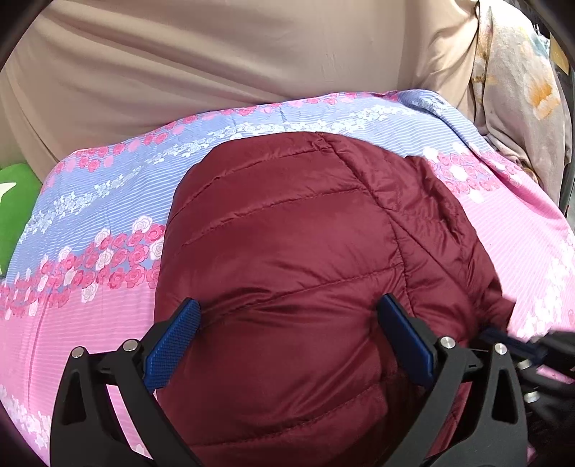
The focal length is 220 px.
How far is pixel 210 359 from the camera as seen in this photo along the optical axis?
0.289 ft

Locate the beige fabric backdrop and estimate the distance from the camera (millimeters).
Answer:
(216, 54), 296 millimeters

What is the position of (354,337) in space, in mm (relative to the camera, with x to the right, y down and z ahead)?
(30, 46, 89)

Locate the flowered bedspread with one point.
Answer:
[90,222]

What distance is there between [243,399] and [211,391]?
0.017 metres

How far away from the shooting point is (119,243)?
0.247 metres

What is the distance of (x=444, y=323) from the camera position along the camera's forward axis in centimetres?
9.0

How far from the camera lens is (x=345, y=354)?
3.34 inches

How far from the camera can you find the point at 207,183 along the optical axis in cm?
15.2

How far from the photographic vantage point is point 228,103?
404 mm

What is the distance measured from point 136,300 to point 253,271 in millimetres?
174

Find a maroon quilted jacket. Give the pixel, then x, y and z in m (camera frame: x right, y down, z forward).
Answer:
[288,252], at (0.001, 0.008, 0.107)

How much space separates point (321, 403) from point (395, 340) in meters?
0.041

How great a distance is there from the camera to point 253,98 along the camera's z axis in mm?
409

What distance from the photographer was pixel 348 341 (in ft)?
0.289

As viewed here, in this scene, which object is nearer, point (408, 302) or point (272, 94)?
point (408, 302)

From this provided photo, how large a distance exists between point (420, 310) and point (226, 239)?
110 mm

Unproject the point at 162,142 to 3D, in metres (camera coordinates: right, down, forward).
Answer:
(-0.257, -0.192, 0.378)

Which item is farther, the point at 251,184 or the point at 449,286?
the point at 251,184

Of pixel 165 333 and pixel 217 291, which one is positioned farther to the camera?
pixel 217 291
